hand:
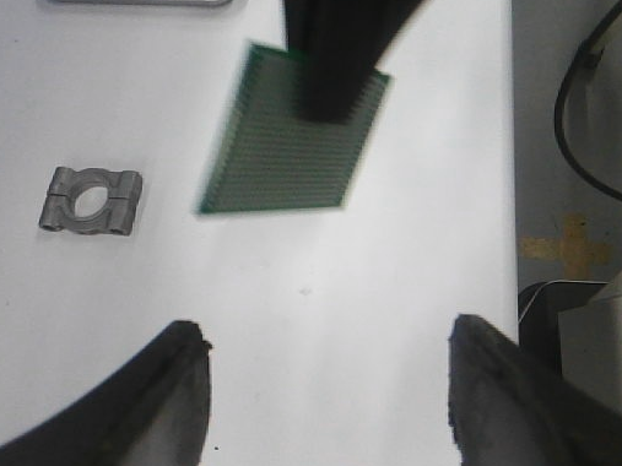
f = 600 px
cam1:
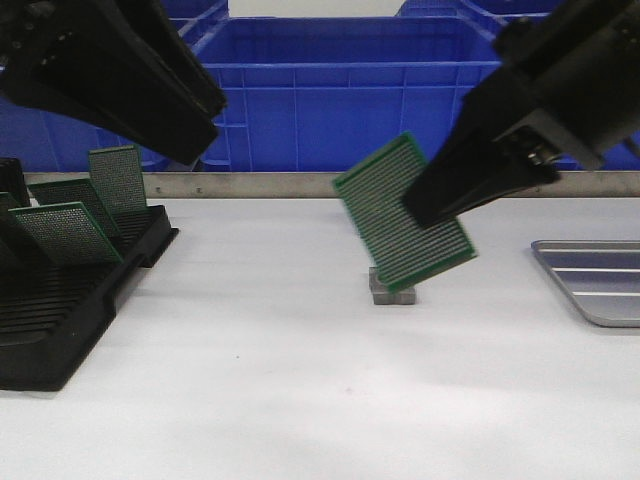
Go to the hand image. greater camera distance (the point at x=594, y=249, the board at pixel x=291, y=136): The point at x=594, y=249
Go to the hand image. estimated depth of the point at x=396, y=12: 12 centimeters
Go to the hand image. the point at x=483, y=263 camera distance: 32 centimeters
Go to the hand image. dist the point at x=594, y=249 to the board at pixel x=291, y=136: 112 centimeters
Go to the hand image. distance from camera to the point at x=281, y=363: 31 centimeters
